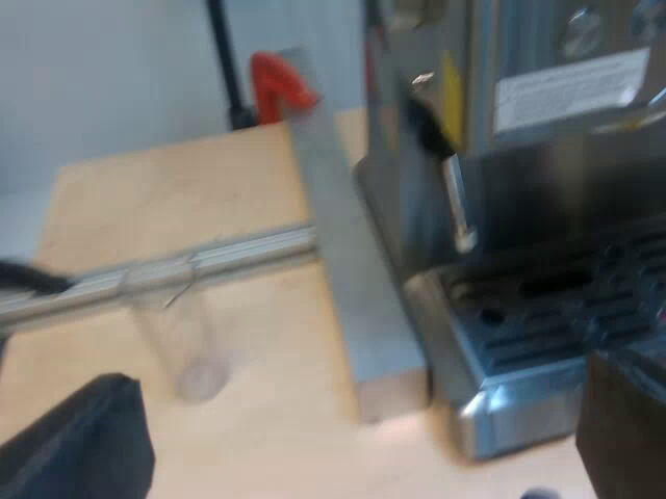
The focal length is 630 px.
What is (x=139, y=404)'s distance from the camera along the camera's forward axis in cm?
11.8

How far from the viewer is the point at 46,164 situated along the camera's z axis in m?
1.142

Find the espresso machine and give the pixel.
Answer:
(541, 155)

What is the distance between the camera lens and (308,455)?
440 millimetres

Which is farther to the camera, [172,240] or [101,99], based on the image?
[101,99]

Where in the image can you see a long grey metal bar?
(343,260)

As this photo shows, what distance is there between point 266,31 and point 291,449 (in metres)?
0.784

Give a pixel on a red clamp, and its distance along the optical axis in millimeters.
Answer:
(279,83), 762 millimeters

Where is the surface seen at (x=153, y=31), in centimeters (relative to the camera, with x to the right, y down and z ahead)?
(-30.2, -37.6, 102.2)

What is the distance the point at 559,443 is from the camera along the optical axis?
429 millimetres

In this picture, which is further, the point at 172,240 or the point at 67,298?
the point at 172,240

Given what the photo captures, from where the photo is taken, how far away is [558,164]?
1.484 ft

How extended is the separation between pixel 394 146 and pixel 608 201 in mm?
177

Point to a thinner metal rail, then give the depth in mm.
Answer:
(209,260), 583 mm

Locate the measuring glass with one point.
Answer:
(178, 332)

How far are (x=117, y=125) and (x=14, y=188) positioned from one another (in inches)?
9.30

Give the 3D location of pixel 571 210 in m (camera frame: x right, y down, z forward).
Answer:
(0.175, -0.042, 0.482)

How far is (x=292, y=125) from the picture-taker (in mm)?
707

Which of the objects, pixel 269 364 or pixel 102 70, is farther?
pixel 102 70

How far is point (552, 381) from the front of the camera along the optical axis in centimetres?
40.0

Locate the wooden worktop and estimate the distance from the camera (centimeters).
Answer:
(155, 198), 71.6 centimeters

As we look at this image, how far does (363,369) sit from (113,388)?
1.079ft

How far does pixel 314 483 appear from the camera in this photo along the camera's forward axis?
42.3 cm
